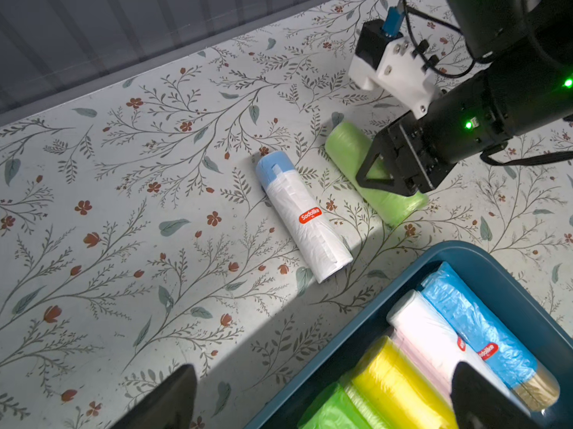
Is the bright green roll seen at 346,144 positioned less than 50 centimetres from the arm's fingertips?

Yes.

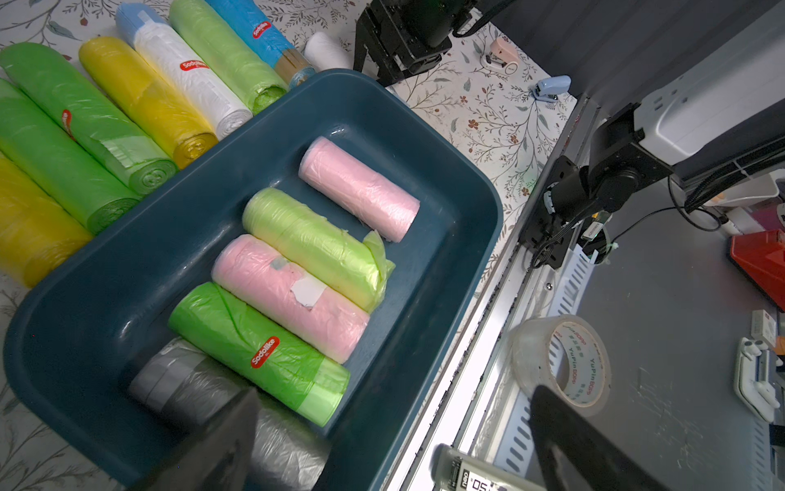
Is the pink roll seen at 344,179 positioned less than 40 centimetres from the arm's fingertips?

Yes.

